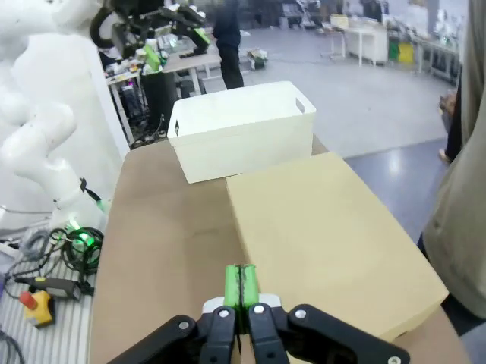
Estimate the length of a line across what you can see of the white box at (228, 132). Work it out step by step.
Actual span ≈ 33.6 cm
Endpoints: (171, 144), (314, 115)
Span in the image = √((314 - 171)² + (144 - 115)²) = 146 px
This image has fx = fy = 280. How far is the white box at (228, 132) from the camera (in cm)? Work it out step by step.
Distance from the camera = focal length × actual span / span in the image = 280 × 33.6 / 146 = 64.4 cm
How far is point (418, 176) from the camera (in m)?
2.022
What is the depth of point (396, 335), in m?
0.272
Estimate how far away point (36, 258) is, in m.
0.741
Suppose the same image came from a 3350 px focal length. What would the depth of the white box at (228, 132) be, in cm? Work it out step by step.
Distance from the camera = focal length × actual span / span in the image = 3350 × 33.6 / 146 = 771.0 cm
